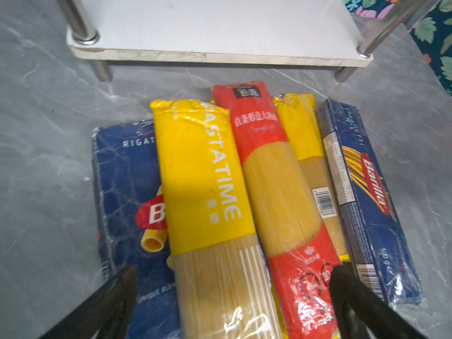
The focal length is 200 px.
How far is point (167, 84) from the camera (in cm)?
33.1
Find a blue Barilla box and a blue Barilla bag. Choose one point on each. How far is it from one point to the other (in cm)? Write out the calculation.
Blue Barilla box: at (123, 174), depth ≈ 20.3 cm
Blue Barilla bag: at (368, 200), depth ≈ 25.0 cm
Difference across the image ≈ 28.5 cm
Depth difference = 25.0 − 20.3 = 4.7 cm
Distance = √(difference across the image² + depth difference²) = √(28.5² + 4.7²) = 28.9 cm
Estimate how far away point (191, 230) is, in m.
0.176
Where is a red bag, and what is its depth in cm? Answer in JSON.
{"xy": [282, 181], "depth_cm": 22.8}
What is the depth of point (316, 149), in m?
0.308
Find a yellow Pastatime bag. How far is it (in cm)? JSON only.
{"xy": [203, 174], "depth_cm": 19.4}
